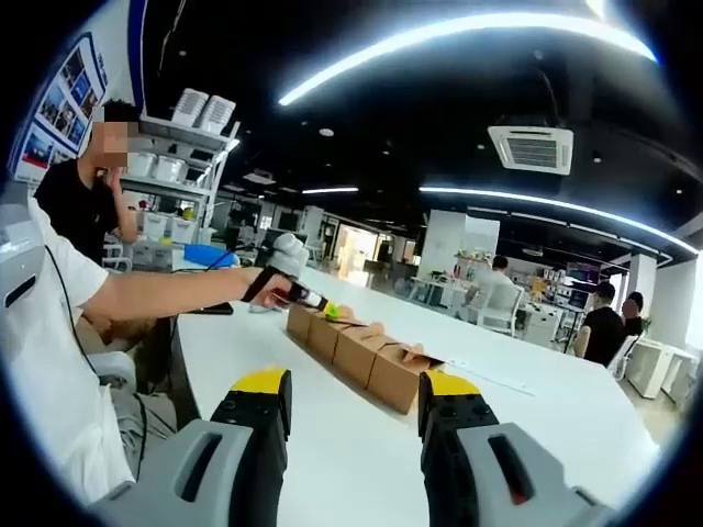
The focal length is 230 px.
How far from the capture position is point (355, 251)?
5.182 metres

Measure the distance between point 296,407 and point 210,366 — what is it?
0.173m

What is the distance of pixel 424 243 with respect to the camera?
17.314 feet

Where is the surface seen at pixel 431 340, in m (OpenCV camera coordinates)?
(0.257, 0.259, 0.726)

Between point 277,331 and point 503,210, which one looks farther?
point 503,210

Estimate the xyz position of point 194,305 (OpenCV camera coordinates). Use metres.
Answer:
(-0.278, 0.071, 0.326)

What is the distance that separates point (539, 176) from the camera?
7.538 ft

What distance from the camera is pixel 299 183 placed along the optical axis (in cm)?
528.9

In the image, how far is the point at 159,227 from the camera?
1593 millimetres

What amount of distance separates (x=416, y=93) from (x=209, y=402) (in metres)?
2.688

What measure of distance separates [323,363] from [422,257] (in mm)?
5075

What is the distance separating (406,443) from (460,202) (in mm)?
5222

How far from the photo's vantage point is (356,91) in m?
2.067

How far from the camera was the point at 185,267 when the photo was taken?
89.6 cm

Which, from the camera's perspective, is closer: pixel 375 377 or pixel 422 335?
pixel 375 377

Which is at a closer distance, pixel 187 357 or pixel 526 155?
pixel 187 357

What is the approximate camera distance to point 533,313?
7.715ft
